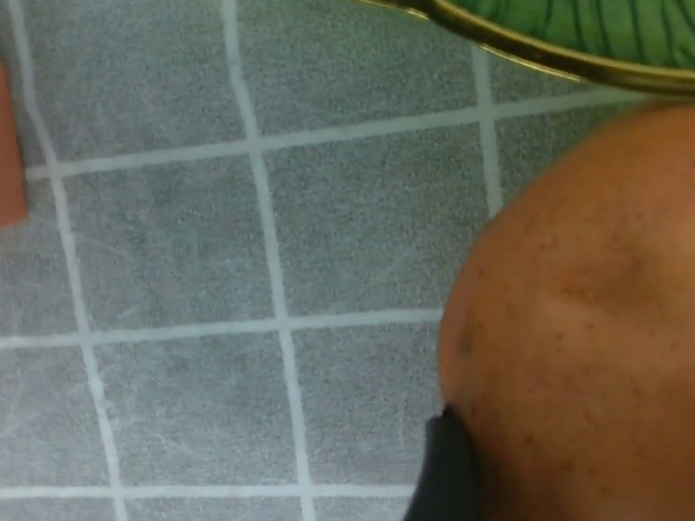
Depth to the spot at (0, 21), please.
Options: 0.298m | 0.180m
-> 0.180m
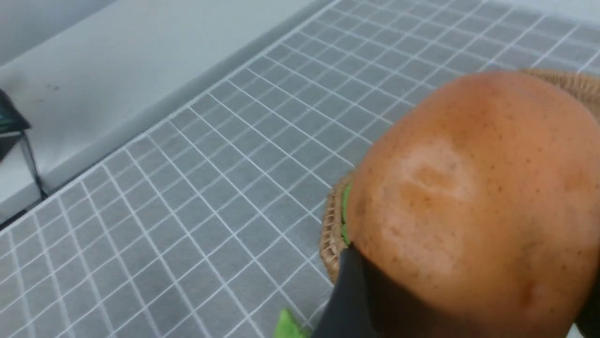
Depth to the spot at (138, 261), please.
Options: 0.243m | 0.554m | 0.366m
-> 0.554m
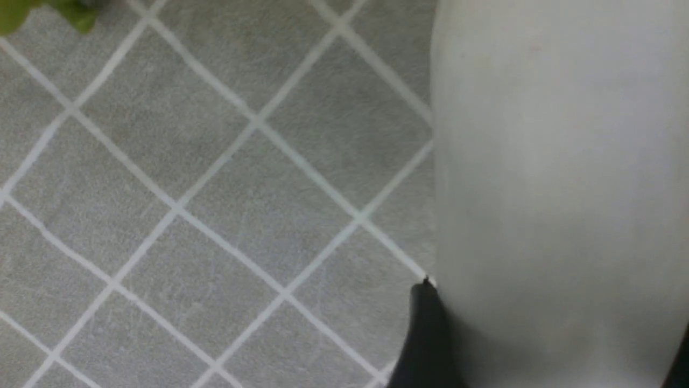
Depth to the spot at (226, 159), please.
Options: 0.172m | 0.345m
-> 0.172m
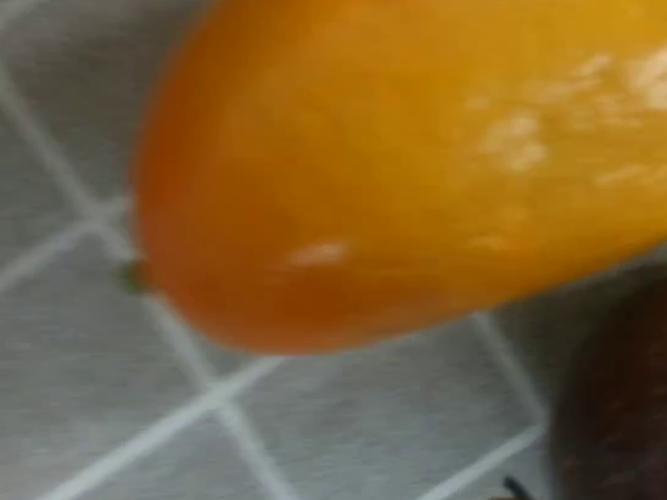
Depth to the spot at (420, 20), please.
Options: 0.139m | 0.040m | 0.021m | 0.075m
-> 0.139m
